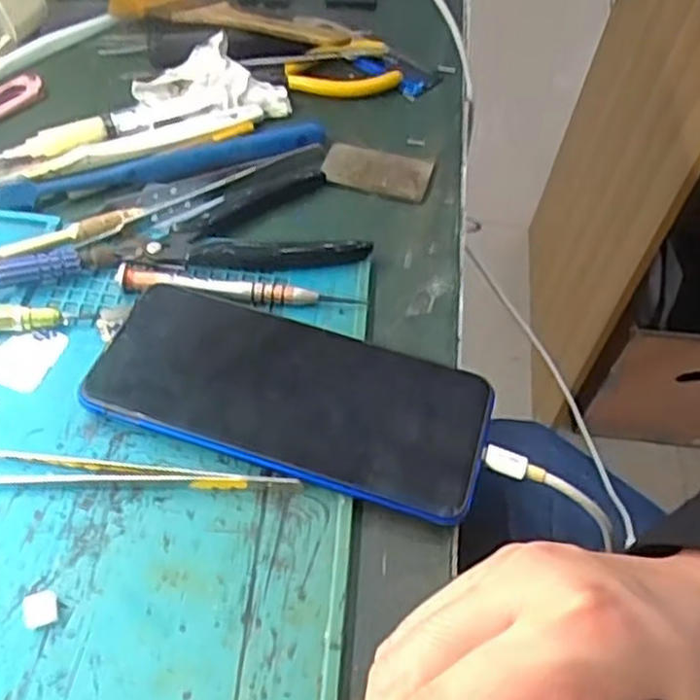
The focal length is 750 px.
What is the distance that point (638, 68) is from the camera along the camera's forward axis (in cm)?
107.5

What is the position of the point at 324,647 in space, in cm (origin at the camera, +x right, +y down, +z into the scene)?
(-0.9, 10.3, 25.1)

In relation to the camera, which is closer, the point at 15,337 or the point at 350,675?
the point at 350,675

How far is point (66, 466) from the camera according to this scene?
0.935ft

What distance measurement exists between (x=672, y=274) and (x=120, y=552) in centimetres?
101.8

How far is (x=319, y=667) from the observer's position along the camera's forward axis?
0.248 meters

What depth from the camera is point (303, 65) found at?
19.02 inches

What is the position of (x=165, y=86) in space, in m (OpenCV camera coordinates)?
(-0.115, -0.162, 0.466)

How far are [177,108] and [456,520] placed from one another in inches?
12.48

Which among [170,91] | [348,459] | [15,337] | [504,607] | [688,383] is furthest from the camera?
[688,383]

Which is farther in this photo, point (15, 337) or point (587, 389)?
point (587, 389)

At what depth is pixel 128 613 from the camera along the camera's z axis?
0.253 meters

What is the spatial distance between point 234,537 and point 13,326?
0.142 metres

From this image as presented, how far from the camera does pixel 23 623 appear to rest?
24.5 centimetres

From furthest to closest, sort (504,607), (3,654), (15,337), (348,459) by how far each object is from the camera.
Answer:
1. (15,337)
2. (348,459)
3. (3,654)
4. (504,607)

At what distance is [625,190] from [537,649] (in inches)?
40.05

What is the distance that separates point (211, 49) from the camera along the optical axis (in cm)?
46.5

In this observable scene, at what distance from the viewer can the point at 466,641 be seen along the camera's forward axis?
0.651 ft

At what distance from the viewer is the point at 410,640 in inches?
8.10

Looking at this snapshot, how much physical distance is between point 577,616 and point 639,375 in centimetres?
106.9

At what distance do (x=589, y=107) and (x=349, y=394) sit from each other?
1077 mm

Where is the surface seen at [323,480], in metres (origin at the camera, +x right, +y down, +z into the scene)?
(-0.011, 0.051, 0.287)

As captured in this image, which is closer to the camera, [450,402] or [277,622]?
[277,622]
